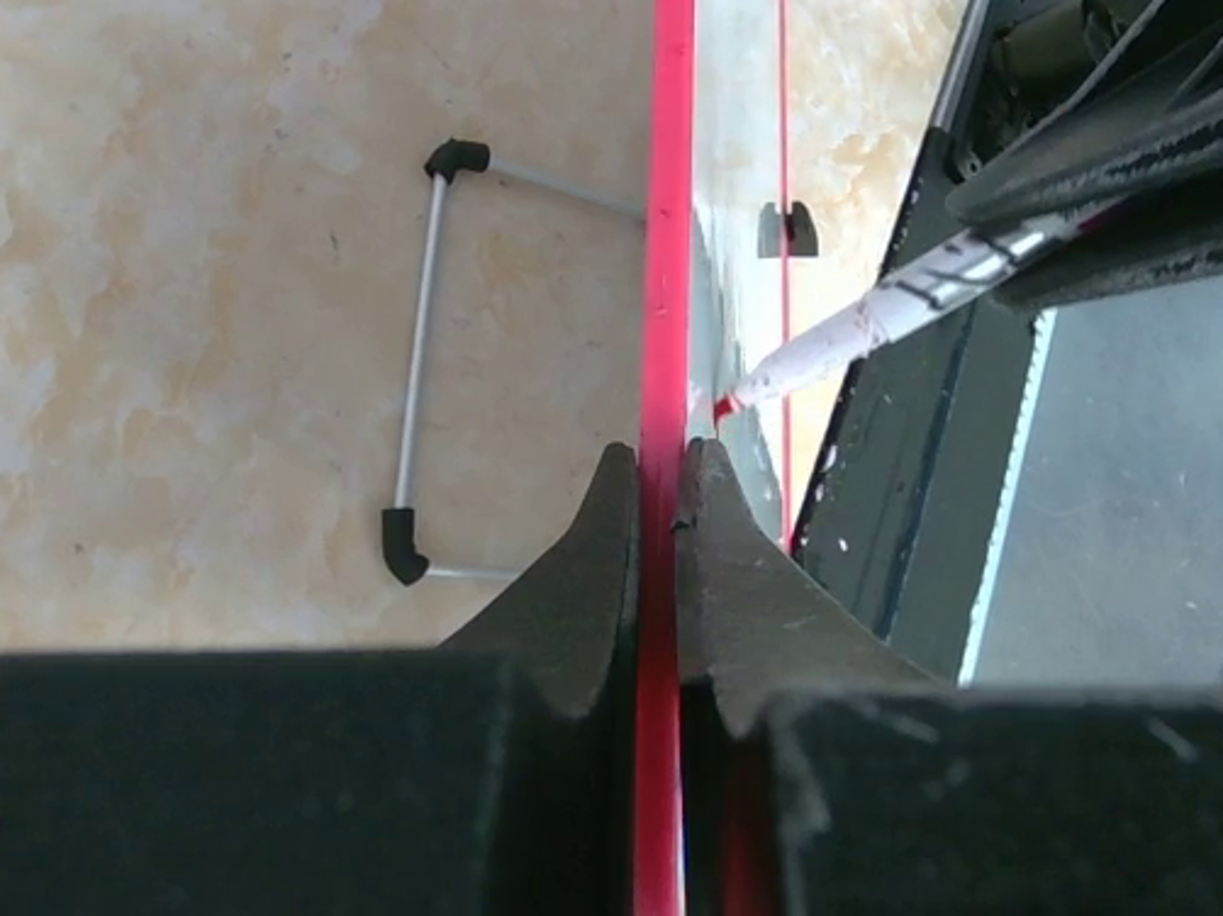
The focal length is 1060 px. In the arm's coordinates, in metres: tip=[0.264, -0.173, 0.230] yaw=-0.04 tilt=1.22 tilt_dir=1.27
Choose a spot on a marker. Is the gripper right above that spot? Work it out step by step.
Marker: at (963, 269)
Going straight down, the gripper lands at: (257, 546)
Error right in the image: about 0.049 m
Error up in the image: about 0.035 m
Image right, in the arm's axes = (cos(yaw), sin(yaw)) = (cos(-0.04), sin(-0.04)) = (0.999, -0.040)
Image up, in the arm's axes = (-sin(yaw), cos(yaw)) = (0.040, 0.999)
Move = error right * image right + error up * image up = 0.049 * (0.999, -0.040) + 0.035 * (0.040, 0.999) = (0.050, 0.033) m
Target = tip + move = (0.264, -0.173) + (0.050, 0.033) = (0.314, -0.140) m
Length of the move = sqrt(0.050^2 + 0.033^2) = 0.060 m
Lined up (within 0.02 m)? 0.060 >= 0.02, so no
